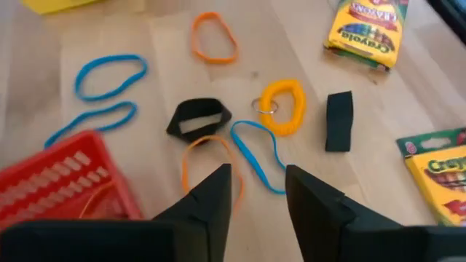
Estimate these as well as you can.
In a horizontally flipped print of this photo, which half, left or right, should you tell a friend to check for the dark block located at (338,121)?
left
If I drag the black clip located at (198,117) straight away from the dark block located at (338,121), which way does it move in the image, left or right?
left
